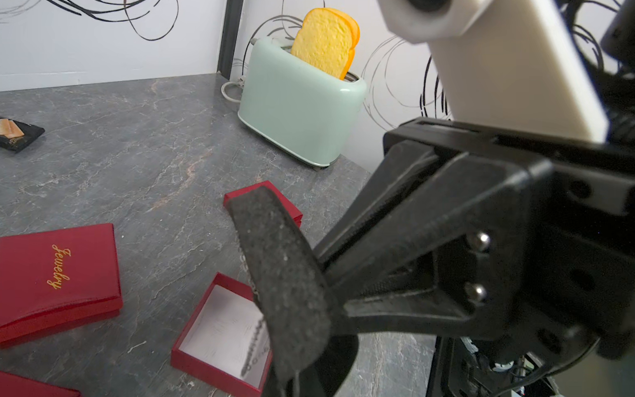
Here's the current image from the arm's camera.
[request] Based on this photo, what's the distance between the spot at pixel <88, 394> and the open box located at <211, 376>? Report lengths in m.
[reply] 0.092
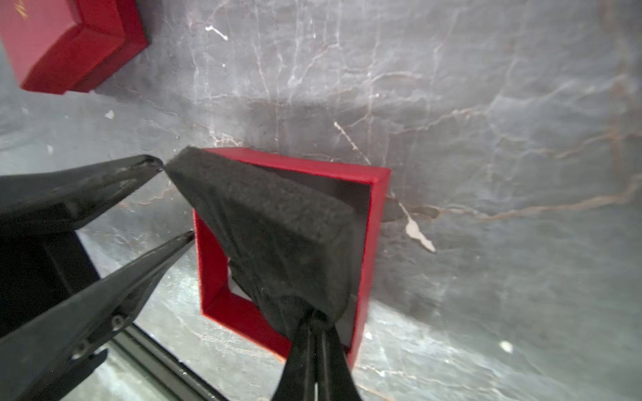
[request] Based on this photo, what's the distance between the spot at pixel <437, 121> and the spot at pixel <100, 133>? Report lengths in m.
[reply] 0.235
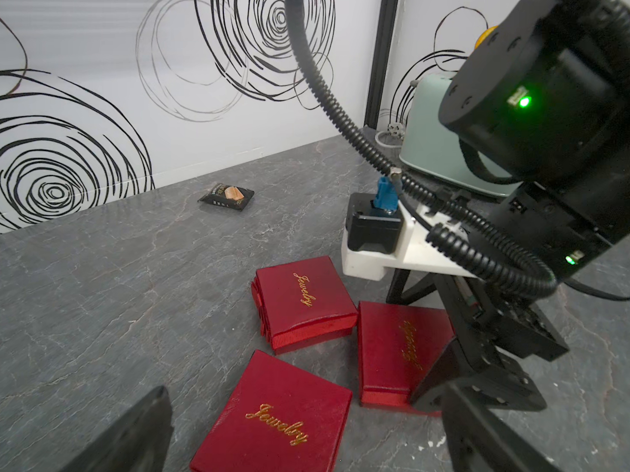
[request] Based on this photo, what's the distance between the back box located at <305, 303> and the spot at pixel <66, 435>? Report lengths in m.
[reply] 0.210
